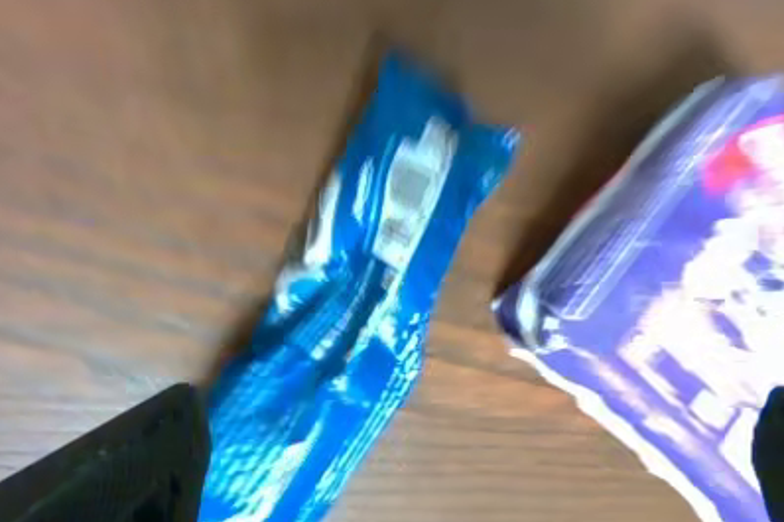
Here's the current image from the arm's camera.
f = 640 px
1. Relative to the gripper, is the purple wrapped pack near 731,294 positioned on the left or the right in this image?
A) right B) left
A)
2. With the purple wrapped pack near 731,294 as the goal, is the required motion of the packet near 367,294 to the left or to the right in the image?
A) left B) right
B)
